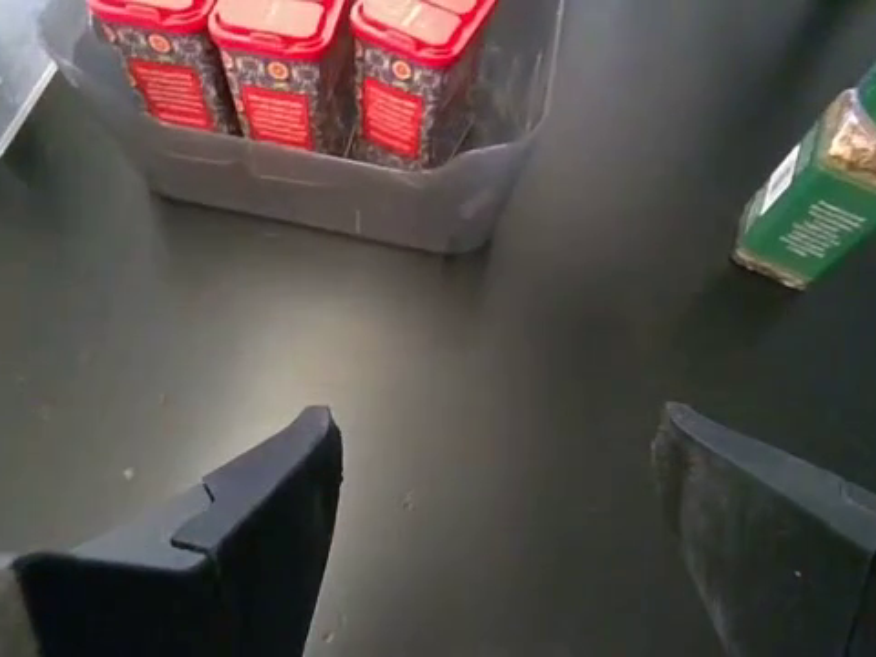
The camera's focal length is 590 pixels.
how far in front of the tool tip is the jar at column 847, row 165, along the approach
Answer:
15.3 centimetres
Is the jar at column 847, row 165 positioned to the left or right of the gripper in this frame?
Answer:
right
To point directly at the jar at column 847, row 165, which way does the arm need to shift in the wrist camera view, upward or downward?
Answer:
up
